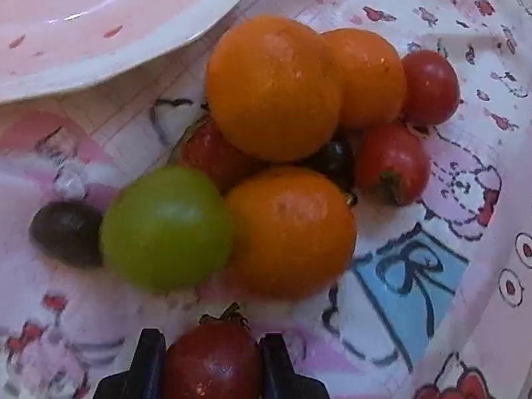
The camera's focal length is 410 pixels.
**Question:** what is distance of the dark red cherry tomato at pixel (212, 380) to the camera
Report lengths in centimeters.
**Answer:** Around 9.8 cm.

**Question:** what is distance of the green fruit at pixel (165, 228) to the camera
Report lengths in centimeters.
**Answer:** Around 9.3 cm.

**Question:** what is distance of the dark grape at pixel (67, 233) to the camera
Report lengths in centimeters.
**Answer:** Around 11.9 cm.

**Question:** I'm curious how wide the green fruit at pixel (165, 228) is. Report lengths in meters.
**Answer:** Around 0.033 m.

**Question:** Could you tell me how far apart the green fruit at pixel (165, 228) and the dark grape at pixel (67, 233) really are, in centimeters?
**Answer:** Around 4.2 cm.

